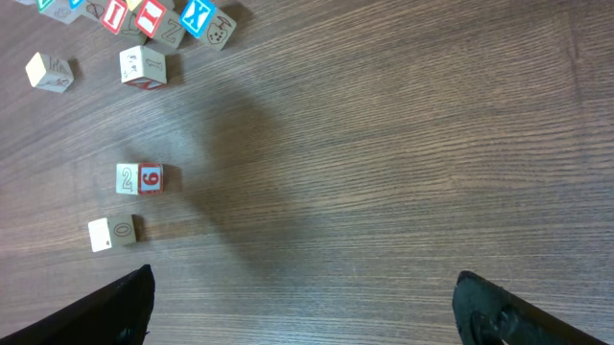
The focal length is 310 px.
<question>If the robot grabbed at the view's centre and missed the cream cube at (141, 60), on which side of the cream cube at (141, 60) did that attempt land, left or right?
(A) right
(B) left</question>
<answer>(A) right</answer>
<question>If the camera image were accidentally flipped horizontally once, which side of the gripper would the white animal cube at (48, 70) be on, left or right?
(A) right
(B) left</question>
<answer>(A) right</answer>
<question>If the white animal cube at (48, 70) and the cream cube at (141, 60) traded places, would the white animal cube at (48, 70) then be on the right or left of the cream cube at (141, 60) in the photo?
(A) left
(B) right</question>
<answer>(B) right</answer>
